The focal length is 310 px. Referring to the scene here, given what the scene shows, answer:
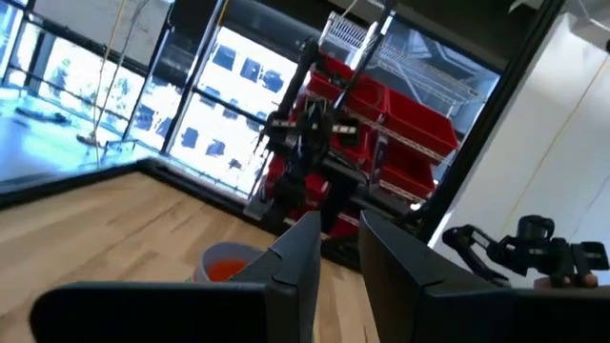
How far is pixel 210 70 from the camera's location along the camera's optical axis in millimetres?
3273

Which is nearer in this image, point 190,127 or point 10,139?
point 10,139

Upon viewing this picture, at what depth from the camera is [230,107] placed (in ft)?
10.898

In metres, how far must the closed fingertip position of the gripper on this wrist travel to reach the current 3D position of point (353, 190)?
1.107

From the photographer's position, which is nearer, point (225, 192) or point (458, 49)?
point (225, 192)

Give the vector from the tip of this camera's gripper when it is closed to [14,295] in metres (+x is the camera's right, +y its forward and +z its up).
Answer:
(-0.324, 0.218, -0.111)

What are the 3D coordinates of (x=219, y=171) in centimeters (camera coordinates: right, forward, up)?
(-98.2, 343.7, 3.8)

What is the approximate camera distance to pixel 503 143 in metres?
2.807

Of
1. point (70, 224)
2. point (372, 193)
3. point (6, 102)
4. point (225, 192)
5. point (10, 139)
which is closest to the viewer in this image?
point (70, 224)

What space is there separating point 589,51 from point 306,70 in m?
2.865

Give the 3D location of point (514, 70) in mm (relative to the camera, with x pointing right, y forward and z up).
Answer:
(493, 729, 247)

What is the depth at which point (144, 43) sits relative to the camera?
302.2cm

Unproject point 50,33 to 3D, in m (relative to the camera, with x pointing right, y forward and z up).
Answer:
(-2.551, 3.020, 1.392)

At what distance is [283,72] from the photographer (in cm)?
328.1

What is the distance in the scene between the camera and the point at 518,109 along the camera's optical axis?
9.097 ft

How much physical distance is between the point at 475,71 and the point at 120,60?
3.477 m

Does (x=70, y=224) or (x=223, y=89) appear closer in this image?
(x=70, y=224)

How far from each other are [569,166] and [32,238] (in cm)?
349.6

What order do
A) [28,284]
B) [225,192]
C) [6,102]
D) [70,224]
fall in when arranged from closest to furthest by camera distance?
[28,284], [70,224], [225,192], [6,102]

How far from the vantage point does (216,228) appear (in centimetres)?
68.6

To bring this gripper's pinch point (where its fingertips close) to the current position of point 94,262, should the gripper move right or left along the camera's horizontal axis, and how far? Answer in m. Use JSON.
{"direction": "left", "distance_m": 0.305}

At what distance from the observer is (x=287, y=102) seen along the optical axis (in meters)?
1.280

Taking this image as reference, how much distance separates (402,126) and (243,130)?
184.4cm

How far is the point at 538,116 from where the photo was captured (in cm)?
272.5

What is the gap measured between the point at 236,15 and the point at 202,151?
4.848 ft

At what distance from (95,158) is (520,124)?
3.823 m

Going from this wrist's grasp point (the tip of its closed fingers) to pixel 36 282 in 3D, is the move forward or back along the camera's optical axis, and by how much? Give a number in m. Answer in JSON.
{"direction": "forward", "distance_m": 0.244}
